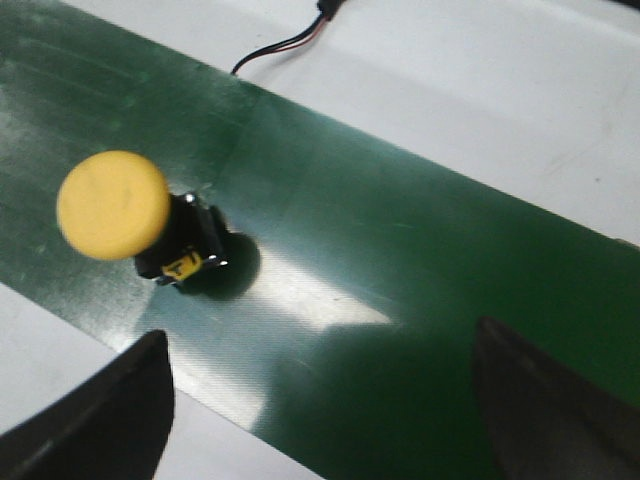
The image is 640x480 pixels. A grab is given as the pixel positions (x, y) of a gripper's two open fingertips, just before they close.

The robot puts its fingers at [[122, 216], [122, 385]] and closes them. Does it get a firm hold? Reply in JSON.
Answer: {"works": false, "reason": "finger_hits_object"}

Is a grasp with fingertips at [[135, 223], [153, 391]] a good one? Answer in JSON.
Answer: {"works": false, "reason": "finger_hits_object"}

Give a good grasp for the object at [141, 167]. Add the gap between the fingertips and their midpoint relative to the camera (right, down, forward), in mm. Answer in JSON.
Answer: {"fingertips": [[106, 293], [189, 156]], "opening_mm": 58, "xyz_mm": [-61, -2, 181]}

